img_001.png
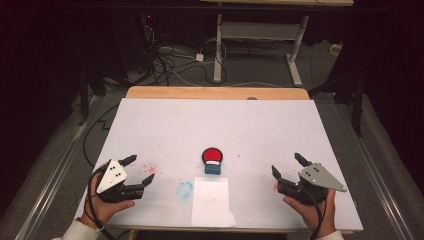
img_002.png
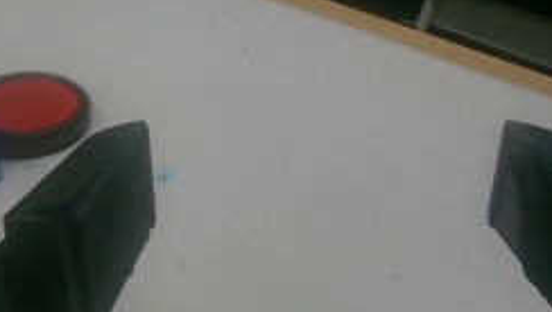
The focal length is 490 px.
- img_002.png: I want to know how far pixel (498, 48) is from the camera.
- 160.7 centimeters.
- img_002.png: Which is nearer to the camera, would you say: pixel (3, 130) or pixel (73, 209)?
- Pixel (73, 209).
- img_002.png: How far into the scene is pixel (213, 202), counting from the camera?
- 25.7 centimeters.
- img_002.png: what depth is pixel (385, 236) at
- 25.6 centimeters.
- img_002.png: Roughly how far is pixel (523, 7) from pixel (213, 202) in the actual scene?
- 157.1 centimeters.
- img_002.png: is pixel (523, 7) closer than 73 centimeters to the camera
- No.
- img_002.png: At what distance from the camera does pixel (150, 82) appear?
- 33.6 centimeters.
